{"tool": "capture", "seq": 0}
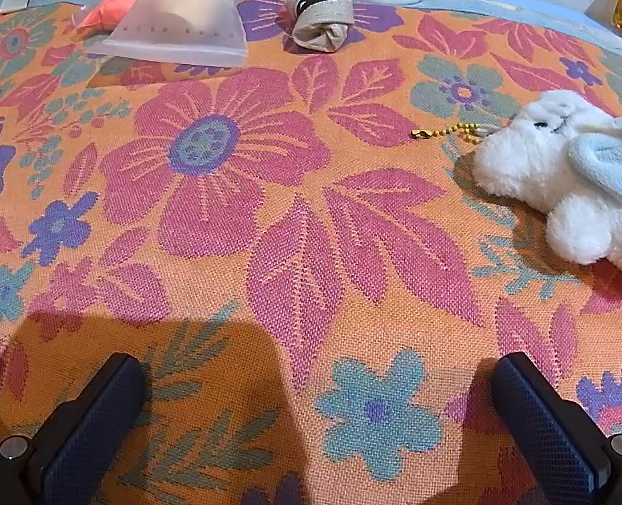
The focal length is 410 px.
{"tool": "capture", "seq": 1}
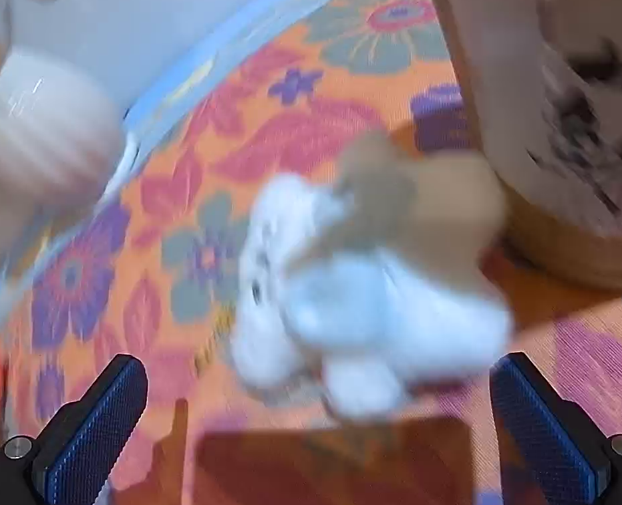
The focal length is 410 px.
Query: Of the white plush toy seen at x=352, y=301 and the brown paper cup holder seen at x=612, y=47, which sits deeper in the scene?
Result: The white plush toy
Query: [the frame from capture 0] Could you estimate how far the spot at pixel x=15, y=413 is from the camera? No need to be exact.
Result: 10 cm
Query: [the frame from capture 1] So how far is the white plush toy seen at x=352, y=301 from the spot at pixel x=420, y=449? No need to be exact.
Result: 5 cm
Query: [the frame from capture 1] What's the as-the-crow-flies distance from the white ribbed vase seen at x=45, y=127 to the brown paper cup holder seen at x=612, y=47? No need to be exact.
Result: 26 cm
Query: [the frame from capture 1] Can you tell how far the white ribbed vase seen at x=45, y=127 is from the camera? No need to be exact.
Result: 20 cm
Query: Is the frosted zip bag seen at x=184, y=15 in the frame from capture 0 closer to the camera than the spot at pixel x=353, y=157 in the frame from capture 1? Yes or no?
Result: No
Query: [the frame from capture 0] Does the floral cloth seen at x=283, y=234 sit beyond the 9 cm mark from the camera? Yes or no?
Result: Yes
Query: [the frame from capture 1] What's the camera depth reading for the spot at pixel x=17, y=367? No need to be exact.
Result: 23 cm
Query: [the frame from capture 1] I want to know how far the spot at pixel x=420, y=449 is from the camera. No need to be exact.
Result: 11 cm
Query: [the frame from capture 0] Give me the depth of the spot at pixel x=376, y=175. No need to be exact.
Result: 15 cm
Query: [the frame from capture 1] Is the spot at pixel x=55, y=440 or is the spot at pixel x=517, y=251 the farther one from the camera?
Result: The spot at pixel x=517, y=251
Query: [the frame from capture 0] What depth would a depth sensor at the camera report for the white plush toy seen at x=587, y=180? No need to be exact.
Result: 11 cm
